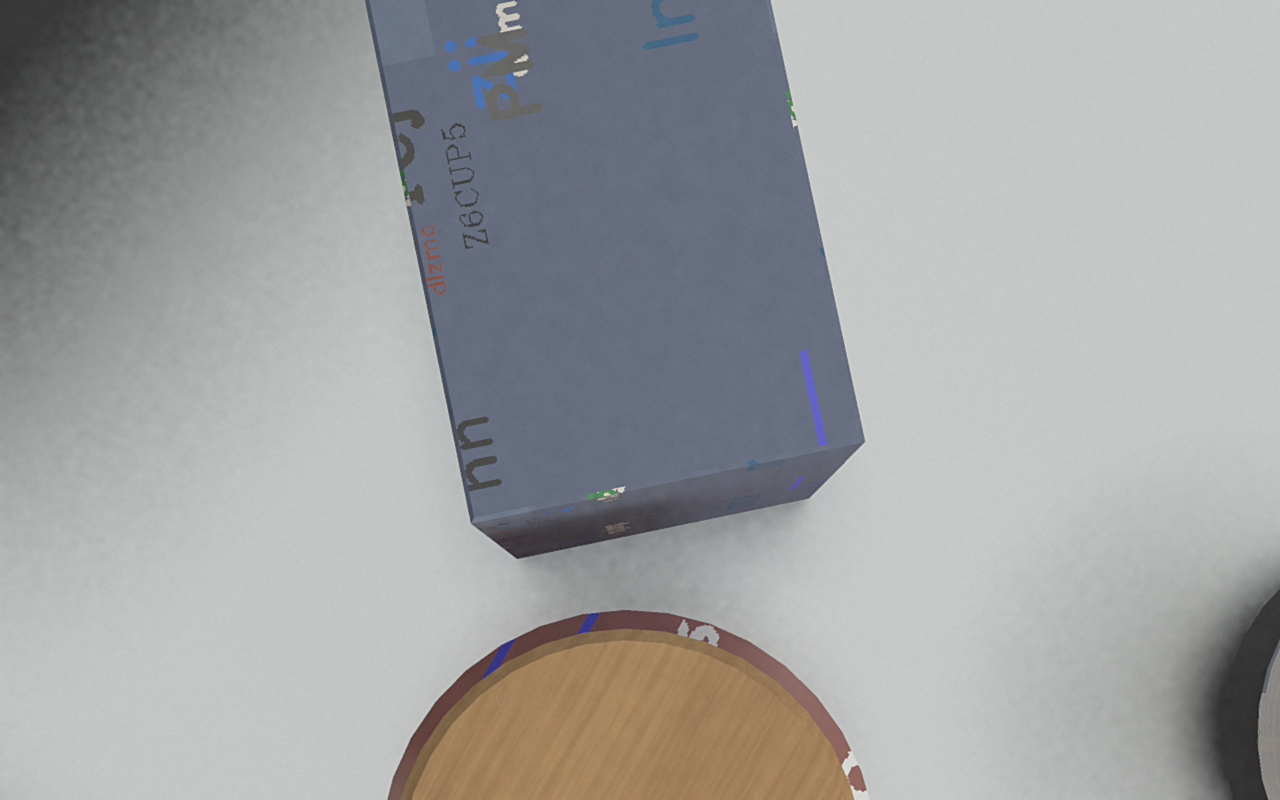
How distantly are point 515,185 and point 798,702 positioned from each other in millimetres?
106

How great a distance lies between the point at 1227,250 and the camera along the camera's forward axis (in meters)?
0.67

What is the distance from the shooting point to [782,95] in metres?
0.49

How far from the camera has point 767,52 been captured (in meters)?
0.49

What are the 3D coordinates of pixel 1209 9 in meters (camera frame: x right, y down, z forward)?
(0.127, -0.087, 0.673)

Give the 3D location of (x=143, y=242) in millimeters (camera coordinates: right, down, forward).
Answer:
(-110, -35, 669)

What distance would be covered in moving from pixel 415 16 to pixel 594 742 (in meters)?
0.12

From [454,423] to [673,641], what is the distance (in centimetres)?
5.7

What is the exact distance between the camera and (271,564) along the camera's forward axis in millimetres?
663

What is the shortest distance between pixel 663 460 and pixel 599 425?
1.2 cm

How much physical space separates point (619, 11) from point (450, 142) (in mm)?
35

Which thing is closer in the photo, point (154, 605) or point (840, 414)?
point (840, 414)

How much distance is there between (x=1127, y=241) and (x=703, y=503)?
13.9 centimetres

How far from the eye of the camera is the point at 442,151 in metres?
0.49

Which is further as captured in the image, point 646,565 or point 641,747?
point 646,565

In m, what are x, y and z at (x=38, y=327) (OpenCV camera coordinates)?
(-0.133, -0.016, 0.668)

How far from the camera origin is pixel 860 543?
663 millimetres

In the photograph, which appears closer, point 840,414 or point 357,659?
point 840,414

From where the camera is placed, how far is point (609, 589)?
663mm

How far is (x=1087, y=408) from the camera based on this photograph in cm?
66.6

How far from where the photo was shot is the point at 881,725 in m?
0.66
